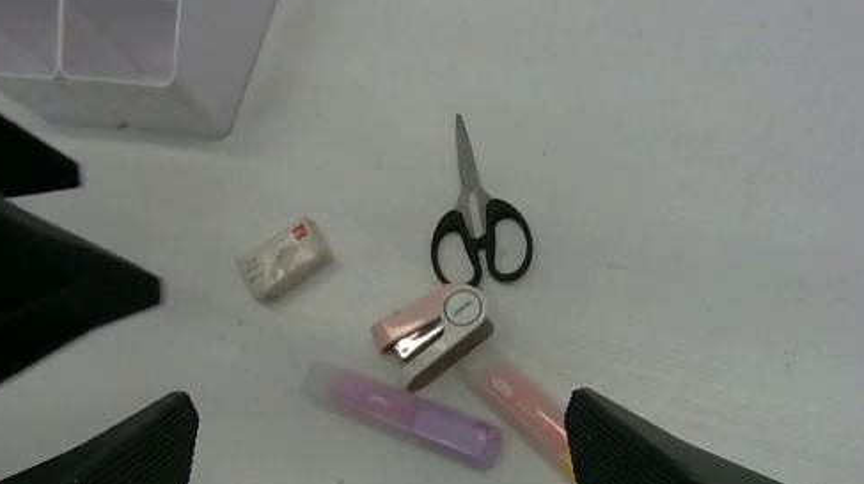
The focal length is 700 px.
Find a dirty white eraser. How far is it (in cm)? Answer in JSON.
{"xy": [295, 254], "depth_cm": 42.8}
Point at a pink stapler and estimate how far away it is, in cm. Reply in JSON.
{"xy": [440, 325], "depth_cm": 37.8}
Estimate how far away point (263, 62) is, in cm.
50.0
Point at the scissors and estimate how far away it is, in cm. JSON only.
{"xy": [497, 210], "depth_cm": 40.7}
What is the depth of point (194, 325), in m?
0.456
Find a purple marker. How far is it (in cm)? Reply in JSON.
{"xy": [456, 435], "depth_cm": 36.5}
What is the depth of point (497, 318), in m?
0.393
